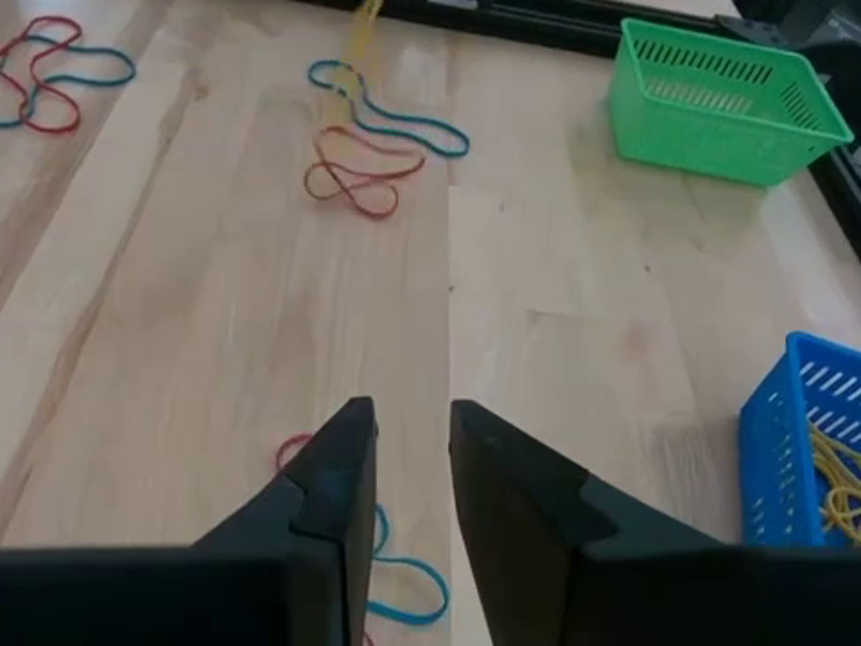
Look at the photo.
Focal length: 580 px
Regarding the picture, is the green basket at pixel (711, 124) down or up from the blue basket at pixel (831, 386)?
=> Up
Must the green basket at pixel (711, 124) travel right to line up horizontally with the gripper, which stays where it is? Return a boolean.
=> False
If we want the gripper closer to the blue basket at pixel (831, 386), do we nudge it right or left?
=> Right
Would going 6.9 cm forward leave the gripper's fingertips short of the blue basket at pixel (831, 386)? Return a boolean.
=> True
